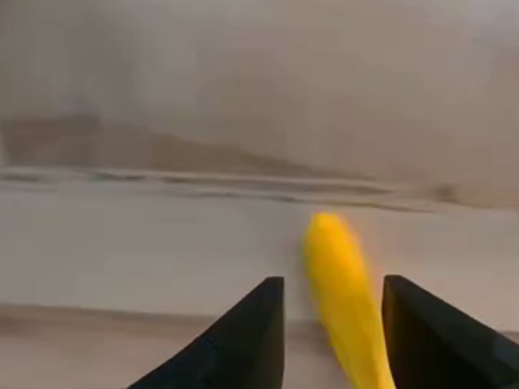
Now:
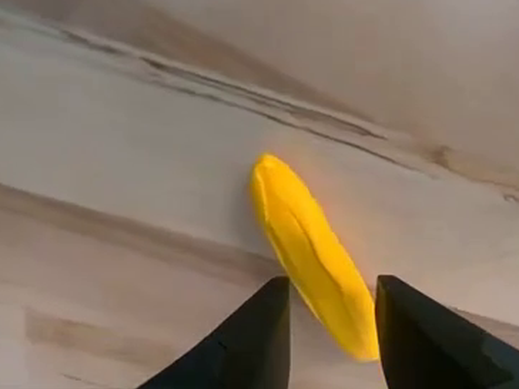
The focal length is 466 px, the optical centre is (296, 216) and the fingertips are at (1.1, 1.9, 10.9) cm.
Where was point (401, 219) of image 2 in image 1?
[429, 259]
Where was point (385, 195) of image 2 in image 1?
[408, 241]
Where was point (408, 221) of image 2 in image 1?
[437, 259]
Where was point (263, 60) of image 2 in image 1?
[267, 153]
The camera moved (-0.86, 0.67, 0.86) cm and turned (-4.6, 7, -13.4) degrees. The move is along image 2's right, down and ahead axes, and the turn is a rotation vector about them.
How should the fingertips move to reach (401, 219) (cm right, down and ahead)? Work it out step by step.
Match in image 1: (429, 259)
Lens distortion: small
With the camera's turn undone = (429, 259) rotated by (4.6, -7, 13.4) degrees = (360, 243)
Shift in x = 360 − 401 = -41 px
Pixels from centre = 360 − 296 = 64 px
Depth = (focal length × move right − pixels from centre × move ahead) / shift = (466 × (-0.86) − 64 × 0.86) / (-41) = (-400.76 − 55.04) / (-41) = -455.8 / (-41) = 11.1 cm
Right of the camera = (x − centre x) × depth / focal length = (401 − 296) × 11.1 / 466 = 2.5 cm
Down from the camera = (y − centre y) × depth / focal length = (219 − 216) × 11.1 / 466 = 0.1 cm
Offset = (right, down, depth) − fingertips = (2.5, 0.1, 11.1) − (1.1, 1.9, 10.9) = (1.4, -1.8, 0.2) cm
Would closing now pinch that exact spot? maybe
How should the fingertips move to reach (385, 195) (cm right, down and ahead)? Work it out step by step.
Match in image 1: (408, 241)
Lens distortion: small
With the camera's turn undone = (408, 241) rotated by (4.6, -7, 13.4) degrees = (345, 222)
Shift in x = 345 − 385 = -40 px
Pixels from centre = 345 − 296 = 49 px
Depth = (focal length × move right − pixels from centre × move ahead) / shift = (466 × (-0.86) − 49 × 0.86) / (-40) = (-400.76 − 42.14) / (-40) = -442.9 / (-40) = 11.1 cm
Right of the camera = (x − centre x) × depth / focal length = (385 − 296) × 11.1 / 466 = 2.1 cm
Down from the camera = (y − centre y) × depth / focal length = (195 − 216) × 11.1 / 466 = -0.5 cm
Offset = (right, down, depth) − fingertips = (2.1, -0.5, 11.1) − (1.1, 1.9, 10.9) = (1.0, -2.4, 0.2) cm
Would closing now pinch that exact spot? no
